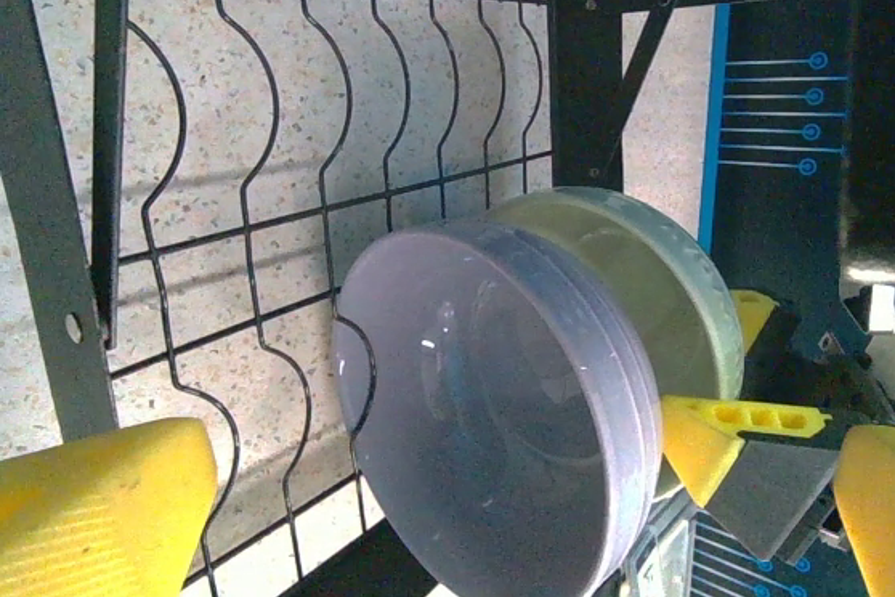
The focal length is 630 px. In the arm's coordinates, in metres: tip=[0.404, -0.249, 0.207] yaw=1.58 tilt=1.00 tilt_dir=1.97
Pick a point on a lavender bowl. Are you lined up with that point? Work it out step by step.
Lavender bowl: at (481, 421)
Where the gripper would land if lowered straight down: (47, 280)
Error right in the picture: about 0.146 m
Error up in the picture: about -0.087 m
Picture right, in the arm's axes = (cos(yaw), sin(yaw)) = (cos(1.58), sin(1.58)) = (-0.009, 1.000)
Picture up, in the arm's axes = (-sin(yaw), cos(yaw)) = (-1.000, -0.009)
Move = error right * picture right + error up * picture up = 0.146 * (-0.009, 1.000) + (-0.087) * (-1.000, -0.009) = (0.086, 0.147) m
New position = tip + move = (0.404, -0.249) + (0.086, 0.147) = (0.490, -0.102) m
Length of the move = sqrt(0.086^2 + 0.147^2) = 0.170 m
Lined up (within 0.02 m)? 0.170 >= 0.02, so no
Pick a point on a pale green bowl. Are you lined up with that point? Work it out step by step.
Pale green bowl: at (682, 300)
Where the gripper would land if lowered straight down: (47, 280)
Error right in the picture: about 0.177 m
Error up in the picture: about -0.022 m
Picture right, in the arm's axes = (cos(yaw), sin(yaw)) = (cos(1.58), sin(1.58)) = (-0.009, 1.000)
Picture up, in the arm's axes = (-sin(yaw), cos(yaw)) = (-1.000, -0.009)
Move = error right * picture right + error up * picture up = 0.177 * (-0.009, 1.000) + (-0.022) * (-1.000, -0.009) = (0.020, 0.177) m
New position = tip + move = (0.404, -0.249) + (0.020, 0.177) = (0.424, -0.072) m
Length of the move = sqrt(0.020^2 + 0.177^2) = 0.178 m
Lined up (within 0.02 m)? 0.178 >= 0.02, so no
